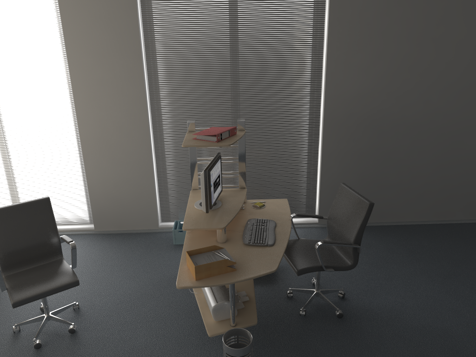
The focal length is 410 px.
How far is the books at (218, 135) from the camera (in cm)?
365.6
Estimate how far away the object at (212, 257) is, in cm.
300.0
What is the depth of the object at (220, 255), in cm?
304.3
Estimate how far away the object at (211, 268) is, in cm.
301.9
